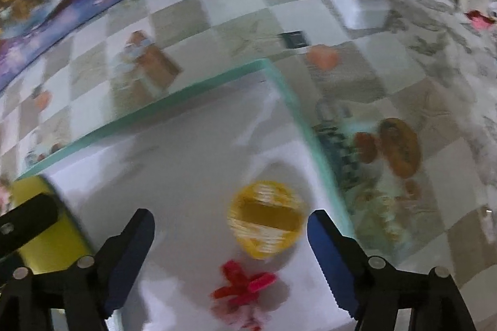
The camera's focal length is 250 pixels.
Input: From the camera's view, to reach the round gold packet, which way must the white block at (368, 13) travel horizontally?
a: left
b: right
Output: a
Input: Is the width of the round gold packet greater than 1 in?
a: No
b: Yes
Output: b
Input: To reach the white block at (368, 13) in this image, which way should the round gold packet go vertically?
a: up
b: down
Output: a
